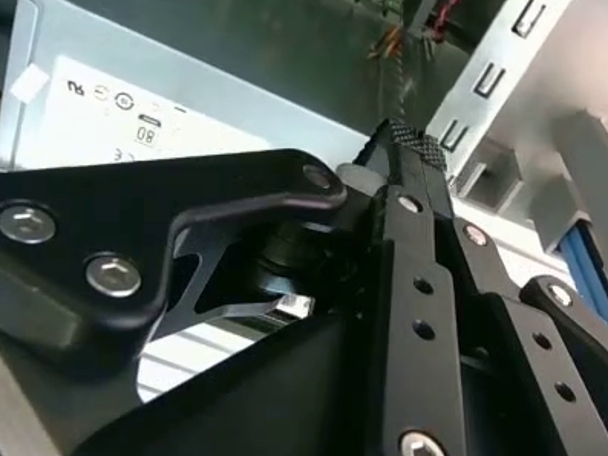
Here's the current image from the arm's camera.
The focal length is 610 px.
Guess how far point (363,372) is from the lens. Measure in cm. It's about 7.9 centimetres away.
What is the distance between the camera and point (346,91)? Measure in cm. About 23.7 centimetres from the camera.
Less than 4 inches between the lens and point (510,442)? Yes.
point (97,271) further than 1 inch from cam Yes.
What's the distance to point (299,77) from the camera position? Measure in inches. About 9.0 inches.
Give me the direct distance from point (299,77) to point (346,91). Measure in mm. Just about 21 millimetres.
